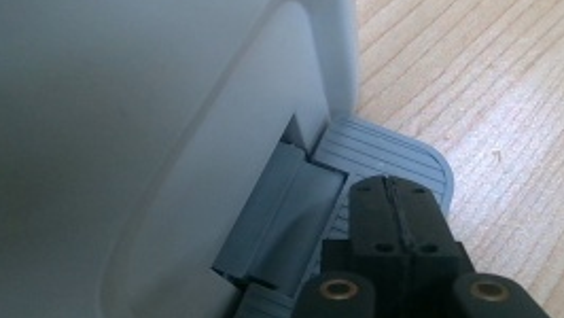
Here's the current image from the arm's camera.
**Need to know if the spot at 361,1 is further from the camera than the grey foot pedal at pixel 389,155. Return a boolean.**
true

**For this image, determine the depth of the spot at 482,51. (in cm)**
about 14.6 cm

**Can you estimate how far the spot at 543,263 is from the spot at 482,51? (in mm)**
about 72 mm

